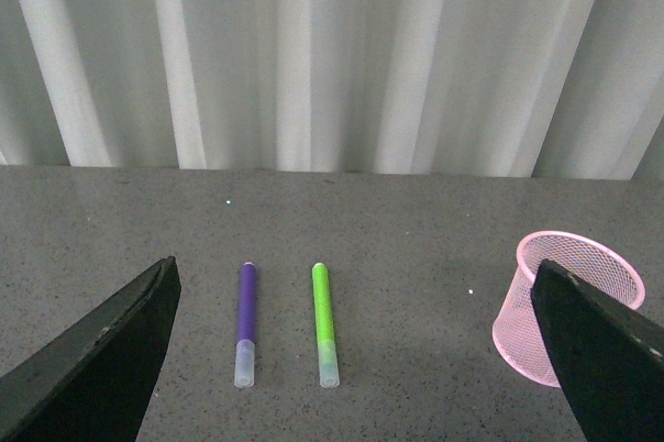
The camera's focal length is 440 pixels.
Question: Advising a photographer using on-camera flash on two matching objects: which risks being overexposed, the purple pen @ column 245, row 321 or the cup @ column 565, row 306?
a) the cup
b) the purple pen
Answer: a) the cup

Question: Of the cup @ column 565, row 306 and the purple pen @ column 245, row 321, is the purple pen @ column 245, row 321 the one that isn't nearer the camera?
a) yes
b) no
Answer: a) yes

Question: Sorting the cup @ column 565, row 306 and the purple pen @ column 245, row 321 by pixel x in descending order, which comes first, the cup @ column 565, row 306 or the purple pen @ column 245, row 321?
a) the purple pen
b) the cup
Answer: b) the cup

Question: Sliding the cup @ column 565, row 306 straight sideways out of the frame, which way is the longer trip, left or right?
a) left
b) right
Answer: a) left

